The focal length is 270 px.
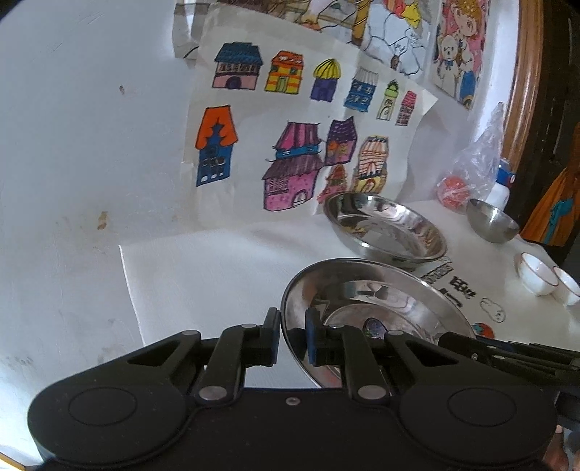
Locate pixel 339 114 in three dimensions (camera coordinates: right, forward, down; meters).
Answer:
(0.056, 0.296, -0.164)

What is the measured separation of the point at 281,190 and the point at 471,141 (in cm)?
57.3

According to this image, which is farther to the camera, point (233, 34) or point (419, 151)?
point (419, 151)

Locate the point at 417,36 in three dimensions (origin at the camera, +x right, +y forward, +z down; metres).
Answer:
(0.190, 0.283, -0.325)

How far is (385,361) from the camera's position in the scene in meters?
0.087

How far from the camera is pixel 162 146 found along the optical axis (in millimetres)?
211

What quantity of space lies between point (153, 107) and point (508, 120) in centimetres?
76.3

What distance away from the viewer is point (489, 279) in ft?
1.028

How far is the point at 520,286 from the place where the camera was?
1.018ft

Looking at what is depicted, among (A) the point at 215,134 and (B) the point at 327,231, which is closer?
(A) the point at 215,134

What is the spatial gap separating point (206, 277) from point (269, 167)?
5.55 inches

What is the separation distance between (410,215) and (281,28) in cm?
29.6

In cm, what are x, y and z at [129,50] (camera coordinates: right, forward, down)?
(-13.2, 14.3, -16.1)

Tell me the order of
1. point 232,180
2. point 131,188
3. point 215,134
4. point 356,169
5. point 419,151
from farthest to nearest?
point 419,151 > point 356,169 > point 232,180 > point 215,134 > point 131,188

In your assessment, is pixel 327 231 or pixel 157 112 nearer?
pixel 157 112

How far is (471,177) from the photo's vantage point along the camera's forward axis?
1.520 feet

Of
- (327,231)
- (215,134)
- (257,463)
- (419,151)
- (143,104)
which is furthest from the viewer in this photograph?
(419,151)

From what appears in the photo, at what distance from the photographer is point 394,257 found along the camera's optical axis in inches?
10.48

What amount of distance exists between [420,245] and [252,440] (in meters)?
0.326

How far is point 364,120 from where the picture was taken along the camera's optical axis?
1.082 ft

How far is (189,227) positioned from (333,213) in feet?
0.538

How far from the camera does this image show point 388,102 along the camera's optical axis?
33.3 cm

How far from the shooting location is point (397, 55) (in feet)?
0.953
